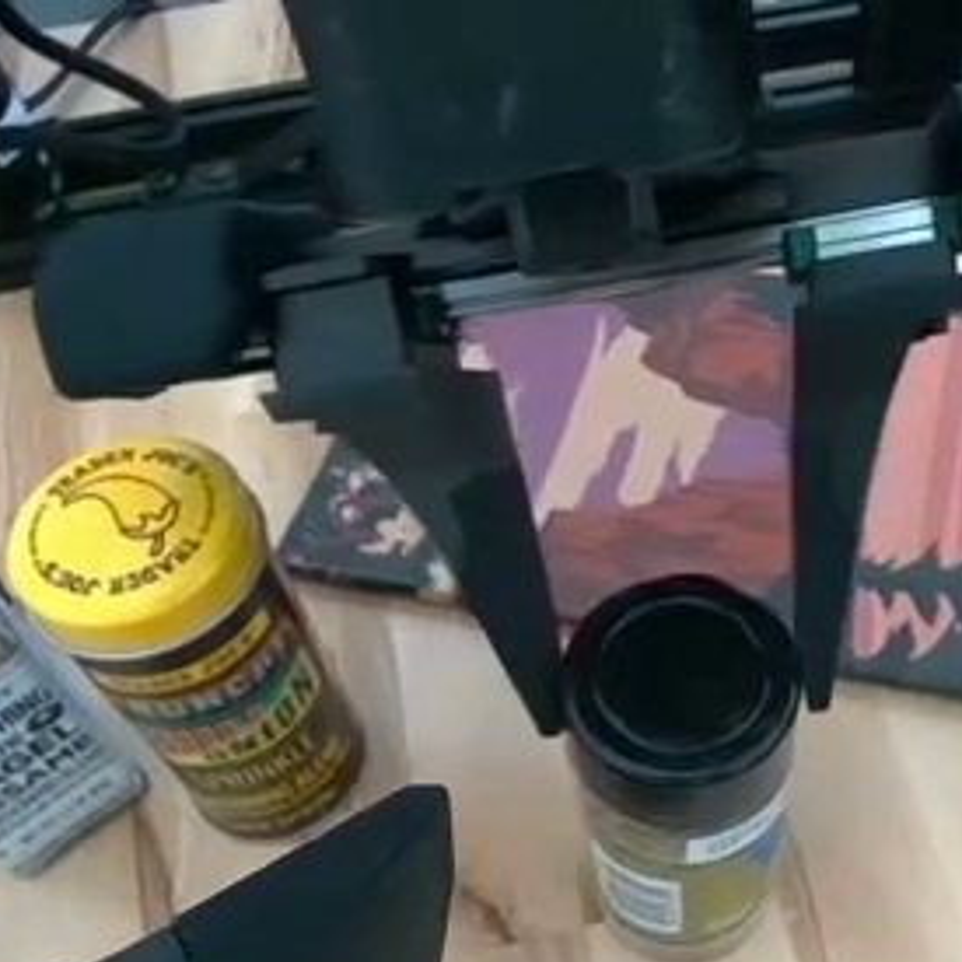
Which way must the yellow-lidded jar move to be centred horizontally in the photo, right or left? right
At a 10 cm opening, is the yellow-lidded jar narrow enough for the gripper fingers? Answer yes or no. yes
